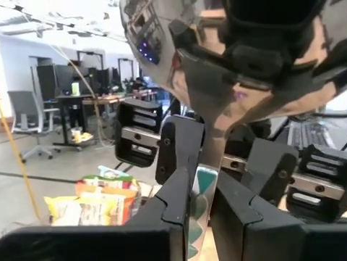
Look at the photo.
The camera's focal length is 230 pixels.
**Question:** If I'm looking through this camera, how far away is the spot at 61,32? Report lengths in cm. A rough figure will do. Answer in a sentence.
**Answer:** The camera is separated from the spot at 61,32 by 532 cm.

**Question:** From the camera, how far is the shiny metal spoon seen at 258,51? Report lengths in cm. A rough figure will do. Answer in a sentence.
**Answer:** The shiny metal spoon seen at 258,51 appears at a camera distance of 6 cm.

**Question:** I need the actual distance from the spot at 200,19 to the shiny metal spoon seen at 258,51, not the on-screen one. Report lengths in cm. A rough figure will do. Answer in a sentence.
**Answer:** The actual distance between the spot at 200,19 and the shiny metal spoon seen at 258,51 is close to 2 cm.

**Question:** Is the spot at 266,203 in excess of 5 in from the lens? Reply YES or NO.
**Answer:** NO

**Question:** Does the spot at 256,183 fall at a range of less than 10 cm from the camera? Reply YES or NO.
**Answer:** NO

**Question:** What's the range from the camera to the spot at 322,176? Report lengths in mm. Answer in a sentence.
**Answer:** The distance between the lens and the spot at 322,176 is 168 mm.

